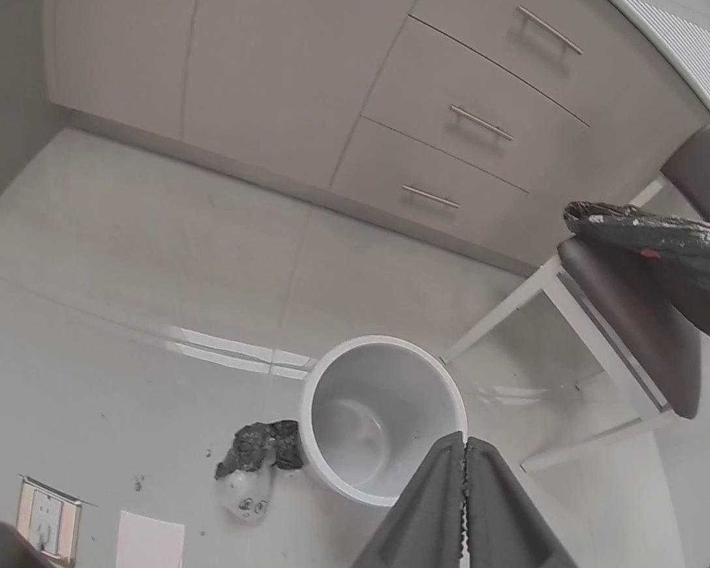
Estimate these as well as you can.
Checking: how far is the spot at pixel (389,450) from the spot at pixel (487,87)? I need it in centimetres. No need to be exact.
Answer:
73 centimeters or so.
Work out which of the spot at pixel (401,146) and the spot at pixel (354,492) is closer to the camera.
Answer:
The spot at pixel (354,492) is in front.
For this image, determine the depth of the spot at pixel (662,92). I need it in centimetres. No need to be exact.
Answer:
44 centimeters or so.
